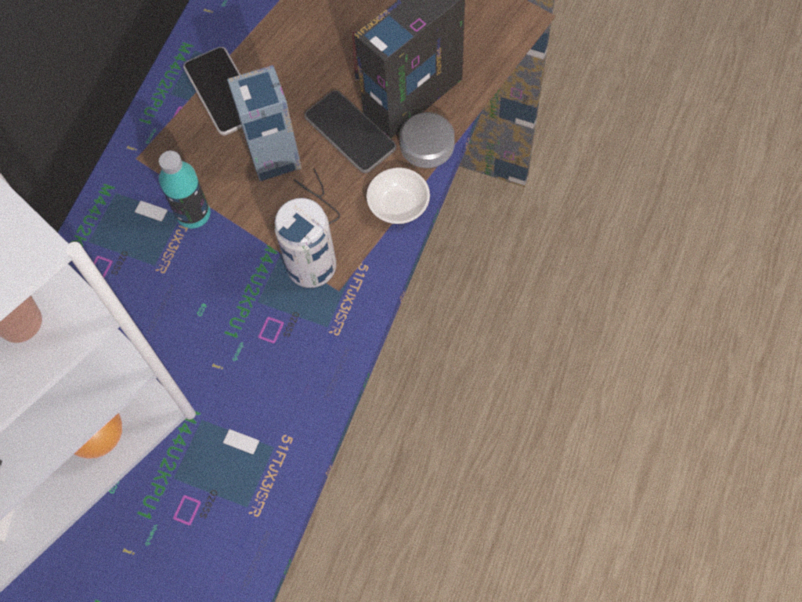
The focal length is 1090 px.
Q1. Guess how far the jar at (305, 242) is from the lens. Give it in m.
A1. Its depth is about 1.49 metres.

Q2. How far is the bowl at (398, 195) from where the picture was taken? Give it in m.
A2. 1.68 metres from the camera.

Q3. what is distance of the phone at (350, 132) to the camera
Give it in m.
A3. About 1.72 metres from the camera.

Q4. i need the depth for the bottle at (183, 190)
Give it in m.
A4. It's 1.57 metres away.

Q5. Checking: how far is the point at (459, 52) from my camera right now? Give it in m.
A5. Approximately 1.69 metres.

Q6. Please identify which of the point at (80, 264) and the point at (164, 386) is nearest the camera.
A6. The nearer one is the point at (80, 264).

